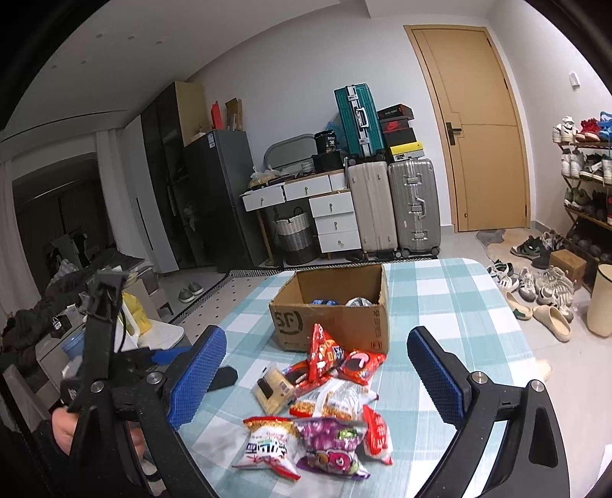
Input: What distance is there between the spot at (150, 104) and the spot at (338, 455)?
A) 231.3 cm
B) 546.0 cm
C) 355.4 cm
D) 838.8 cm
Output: C
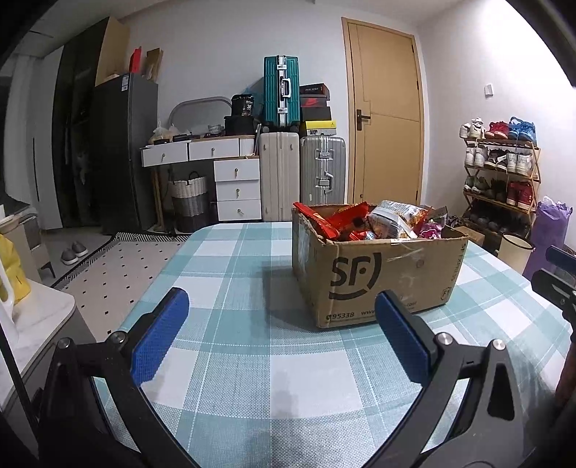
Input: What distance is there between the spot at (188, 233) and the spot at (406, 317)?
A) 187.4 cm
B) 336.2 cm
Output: A
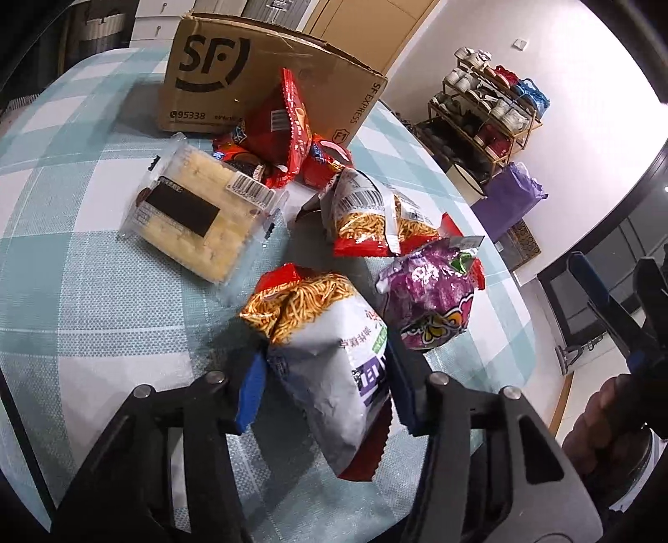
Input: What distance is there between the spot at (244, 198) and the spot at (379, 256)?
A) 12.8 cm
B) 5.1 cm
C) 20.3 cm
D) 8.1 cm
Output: D
